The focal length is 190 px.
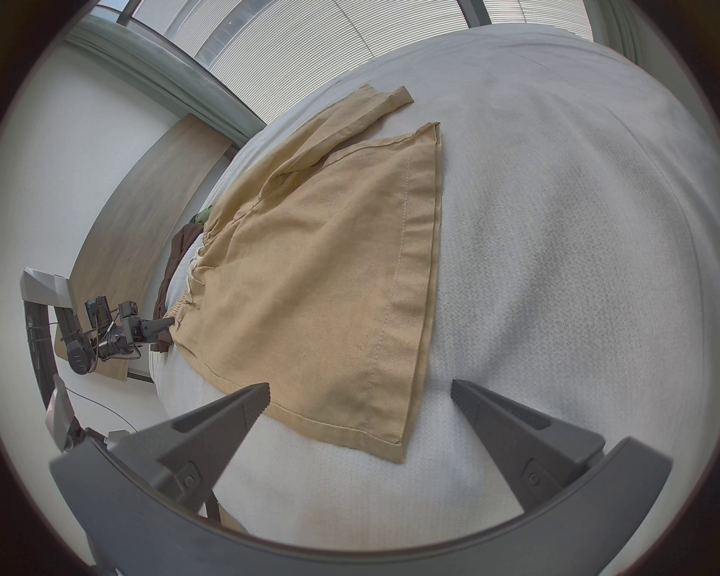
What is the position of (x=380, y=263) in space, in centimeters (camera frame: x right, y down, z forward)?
(1.3, -1.5, 12.2)

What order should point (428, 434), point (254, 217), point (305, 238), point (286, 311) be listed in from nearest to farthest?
point (428, 434)
point (286, 311)
point (305, 238)
point (254, 217)

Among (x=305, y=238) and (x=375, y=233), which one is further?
(x=305, y=238)

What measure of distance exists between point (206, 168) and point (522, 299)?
4.739 feet

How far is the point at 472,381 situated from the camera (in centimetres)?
7.3

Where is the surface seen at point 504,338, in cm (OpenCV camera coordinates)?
(6.4, 2.2, 7.2)

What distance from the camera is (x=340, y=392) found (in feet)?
0.341

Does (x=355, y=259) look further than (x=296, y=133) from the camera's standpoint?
No

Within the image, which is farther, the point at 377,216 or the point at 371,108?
the point at 371,108

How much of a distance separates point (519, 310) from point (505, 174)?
83 millimetres

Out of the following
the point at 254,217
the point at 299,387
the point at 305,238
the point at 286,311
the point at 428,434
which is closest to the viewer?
the point at 428,434

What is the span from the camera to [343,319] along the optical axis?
0.403ft

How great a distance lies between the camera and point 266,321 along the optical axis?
16.0 centimetres

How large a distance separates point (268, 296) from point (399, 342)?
0.430 ft

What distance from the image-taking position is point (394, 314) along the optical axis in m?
0.106

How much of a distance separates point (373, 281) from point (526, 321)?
0.280 ft

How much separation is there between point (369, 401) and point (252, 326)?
0.439 feet

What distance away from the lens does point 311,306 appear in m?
0.143

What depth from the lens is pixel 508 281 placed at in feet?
0.255

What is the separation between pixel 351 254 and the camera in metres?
0.137

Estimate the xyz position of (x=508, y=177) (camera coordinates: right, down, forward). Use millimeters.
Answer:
(90, -66, 89)

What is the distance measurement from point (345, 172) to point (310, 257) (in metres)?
0.096

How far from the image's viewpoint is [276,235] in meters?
0.206
